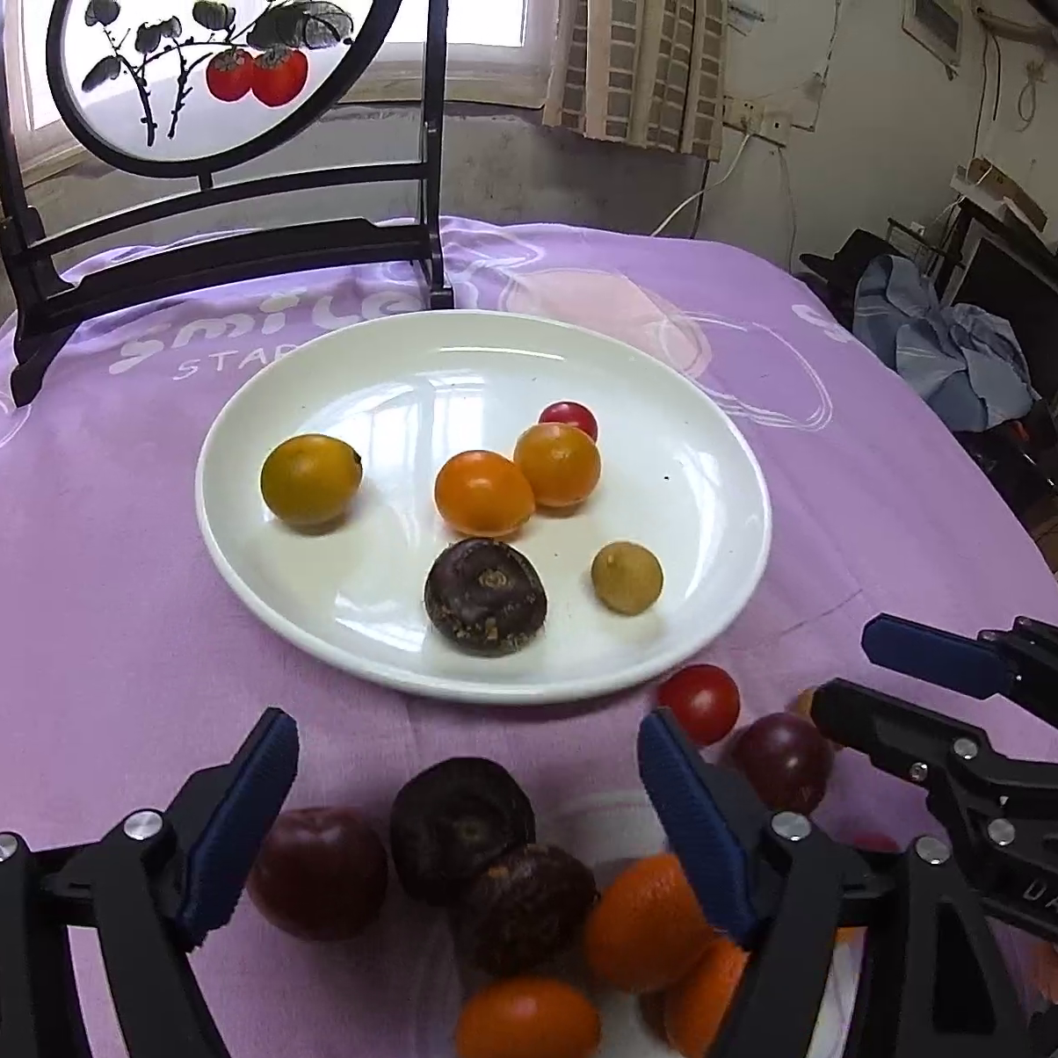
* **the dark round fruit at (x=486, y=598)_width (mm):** 43
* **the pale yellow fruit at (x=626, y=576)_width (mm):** 28
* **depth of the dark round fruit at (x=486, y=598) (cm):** 17.9
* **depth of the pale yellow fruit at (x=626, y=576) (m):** 0.191
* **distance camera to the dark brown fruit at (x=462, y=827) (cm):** 14.1
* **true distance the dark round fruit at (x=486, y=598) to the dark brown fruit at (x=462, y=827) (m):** 0.074
